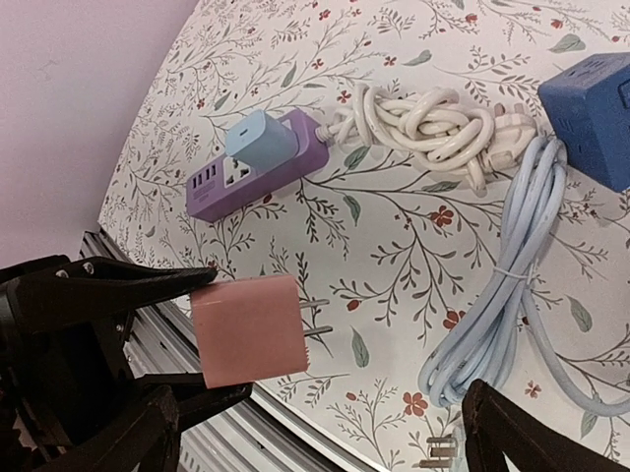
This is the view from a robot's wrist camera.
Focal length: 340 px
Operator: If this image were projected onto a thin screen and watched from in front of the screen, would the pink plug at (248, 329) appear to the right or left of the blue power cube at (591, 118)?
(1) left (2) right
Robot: 1
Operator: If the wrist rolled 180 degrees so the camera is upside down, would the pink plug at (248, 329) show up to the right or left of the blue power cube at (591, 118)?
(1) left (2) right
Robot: 2
